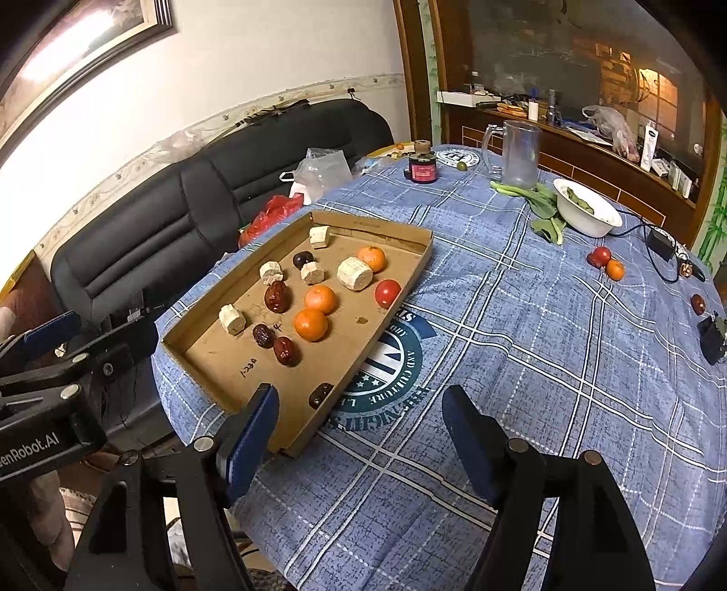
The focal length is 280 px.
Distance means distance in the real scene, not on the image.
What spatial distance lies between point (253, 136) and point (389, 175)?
0.835 metres

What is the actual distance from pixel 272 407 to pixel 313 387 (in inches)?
5.97

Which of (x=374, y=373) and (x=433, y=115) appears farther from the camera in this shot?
(x=433, y=115)

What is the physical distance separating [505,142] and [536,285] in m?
0.327

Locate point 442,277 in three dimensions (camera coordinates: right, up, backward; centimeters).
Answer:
(10.2, 4.5, -33.0)

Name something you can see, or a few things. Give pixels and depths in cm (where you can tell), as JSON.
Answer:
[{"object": "clear ribbed mug", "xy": [520, 155]}, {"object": "white bowl", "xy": [586, 223], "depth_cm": 33.2}, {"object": "round printed emblem", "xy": [386, 378], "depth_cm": 25.7}, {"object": "blue plaid cloth", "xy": [523, 364], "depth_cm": 24.2}]

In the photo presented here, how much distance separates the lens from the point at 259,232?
0.792m

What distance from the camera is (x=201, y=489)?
0.055 m

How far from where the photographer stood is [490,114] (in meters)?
0.844

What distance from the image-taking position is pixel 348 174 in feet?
2.885

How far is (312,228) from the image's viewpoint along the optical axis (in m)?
0.392

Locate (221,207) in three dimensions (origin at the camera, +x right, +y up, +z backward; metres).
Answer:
(-0.567, 0.435, -0.991)

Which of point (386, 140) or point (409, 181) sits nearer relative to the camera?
point (409, 181)

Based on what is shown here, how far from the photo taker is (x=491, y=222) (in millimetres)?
395

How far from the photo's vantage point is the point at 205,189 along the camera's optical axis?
3.072ft

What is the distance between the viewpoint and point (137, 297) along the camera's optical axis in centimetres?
82.8

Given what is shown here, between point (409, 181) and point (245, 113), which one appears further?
point (245, 113)

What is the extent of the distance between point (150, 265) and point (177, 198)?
0.294 m
